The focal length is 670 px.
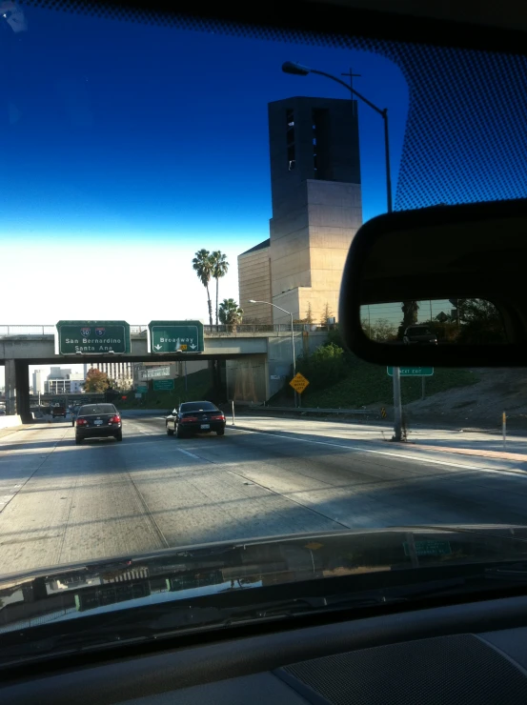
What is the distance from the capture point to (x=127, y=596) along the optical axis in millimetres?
3307

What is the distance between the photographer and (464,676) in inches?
95.9

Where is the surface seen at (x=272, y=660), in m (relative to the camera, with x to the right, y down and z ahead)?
(0.03, 1.20, 2.60)

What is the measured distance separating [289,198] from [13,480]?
485 inches

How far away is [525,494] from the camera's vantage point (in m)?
10.8

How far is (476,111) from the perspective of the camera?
412cm

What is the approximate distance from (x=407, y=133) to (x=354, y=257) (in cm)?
156

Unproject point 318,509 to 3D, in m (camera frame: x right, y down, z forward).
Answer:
(0.81, 2.30, 9.80)

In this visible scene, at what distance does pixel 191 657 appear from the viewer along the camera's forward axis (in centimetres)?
260

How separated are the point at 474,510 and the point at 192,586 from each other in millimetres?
6997

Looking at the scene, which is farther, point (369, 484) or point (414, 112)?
point (369, 484)

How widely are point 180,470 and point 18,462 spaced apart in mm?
6506

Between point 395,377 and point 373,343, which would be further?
point 395,377

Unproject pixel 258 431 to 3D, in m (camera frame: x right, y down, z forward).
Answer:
(-0.21, 3.40, 28.97)

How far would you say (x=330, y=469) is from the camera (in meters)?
14.6

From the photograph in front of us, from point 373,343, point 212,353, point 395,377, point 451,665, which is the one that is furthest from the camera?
point 212,353

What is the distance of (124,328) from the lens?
51.2m

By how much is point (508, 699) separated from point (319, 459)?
14342 millimetres

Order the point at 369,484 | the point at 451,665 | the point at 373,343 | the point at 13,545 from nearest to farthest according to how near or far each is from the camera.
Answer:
1. the point at 451,665
2. the point at 373,343
3. the point at 13,545
4. the point at 369,484

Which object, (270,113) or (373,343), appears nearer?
(373,343)

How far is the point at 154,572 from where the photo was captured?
12.7 ft

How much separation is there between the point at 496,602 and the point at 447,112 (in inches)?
112

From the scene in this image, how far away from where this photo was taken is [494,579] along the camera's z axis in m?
3.43
